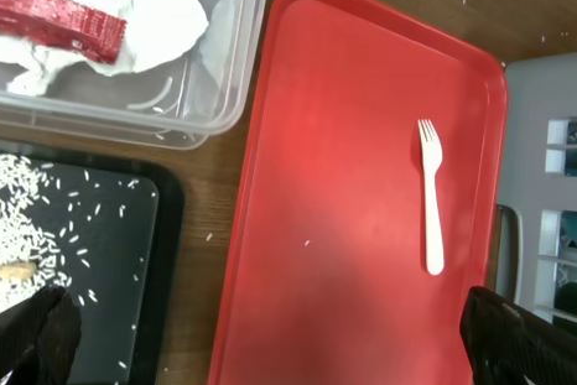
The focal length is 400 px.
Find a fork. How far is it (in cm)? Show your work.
Position in the image: (431, 141)
Opposite edges: (429, 120), (438, 273)
Size in pixels = √((438 − 429)² + (273 − 120)²) = 153 px
Actual size ≈ 15.8 cm
Distance = focal length × actual size / size in pixels = 400 × 15.8 / 153 = 41.3 cm
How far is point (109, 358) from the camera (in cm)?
27.7
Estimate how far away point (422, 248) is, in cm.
40.7
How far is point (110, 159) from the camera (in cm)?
27.7
